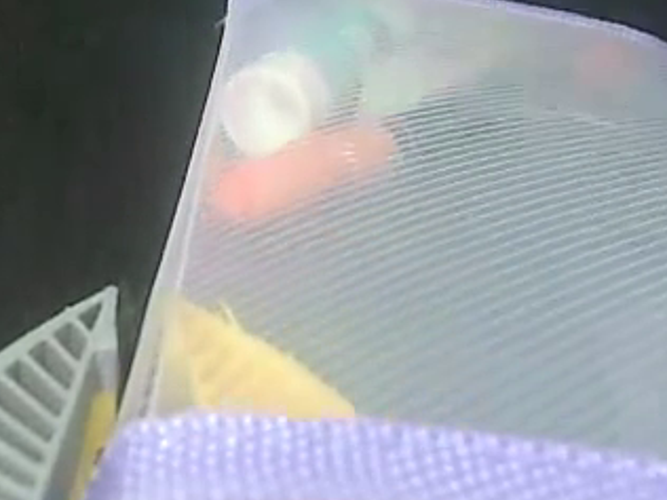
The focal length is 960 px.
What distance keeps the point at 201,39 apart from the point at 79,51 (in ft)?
0.114

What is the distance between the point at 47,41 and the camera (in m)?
0.257

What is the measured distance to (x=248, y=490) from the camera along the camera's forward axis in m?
0.083

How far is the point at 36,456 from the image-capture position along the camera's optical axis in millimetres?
92

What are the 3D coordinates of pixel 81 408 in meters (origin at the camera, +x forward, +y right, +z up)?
(0.101, -0.027, -0.017)

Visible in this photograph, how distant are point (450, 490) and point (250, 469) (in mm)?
17

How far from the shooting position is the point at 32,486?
8.8cm

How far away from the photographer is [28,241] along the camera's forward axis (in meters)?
0.263

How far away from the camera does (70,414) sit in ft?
0.322

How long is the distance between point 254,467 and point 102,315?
4.3 cm

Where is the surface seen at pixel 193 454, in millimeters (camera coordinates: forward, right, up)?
(86, -12, -18)

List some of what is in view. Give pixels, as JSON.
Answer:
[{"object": "pouch", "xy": [528, 252]}]

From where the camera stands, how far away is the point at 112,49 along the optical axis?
26.2 centimetres

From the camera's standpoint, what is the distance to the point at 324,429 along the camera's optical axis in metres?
0.085
